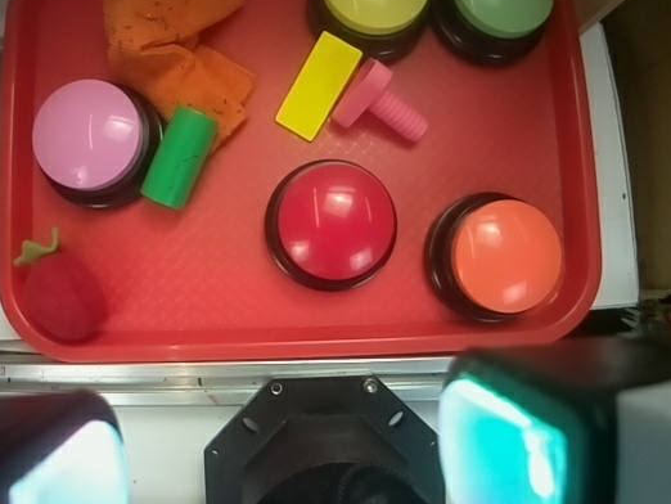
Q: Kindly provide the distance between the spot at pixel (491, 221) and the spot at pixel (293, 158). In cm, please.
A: 13.8
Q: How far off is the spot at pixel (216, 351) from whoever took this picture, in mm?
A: 272
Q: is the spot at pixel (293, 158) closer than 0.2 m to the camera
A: No.
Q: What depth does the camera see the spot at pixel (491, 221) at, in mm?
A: 281
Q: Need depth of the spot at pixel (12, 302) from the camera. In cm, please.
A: 25.3
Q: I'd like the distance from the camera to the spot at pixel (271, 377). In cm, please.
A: 28.3
